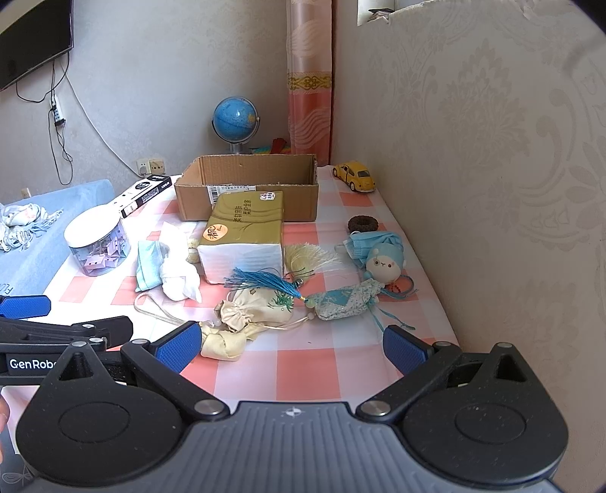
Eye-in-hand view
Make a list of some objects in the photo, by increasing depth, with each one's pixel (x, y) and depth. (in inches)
1. beige drawstring pouch: [218, 343], 9.4 in
2. beige drawstring pouch: [263, 306], 10.7 in
3. white cylindrical container: [97, 238], 12.7 in
4. blue face mask: [151, 255], 13.2 in
5. blue face mask: [358, 246], 13.4 in
6. brown hair tie: [361, 223], 16.7 in
7. yellow toy car: [356, 176], 20.4 in
8. brown cardboard box: [295, 176], 20.4 in
9. blue globe: [235, 119], 42.5 in

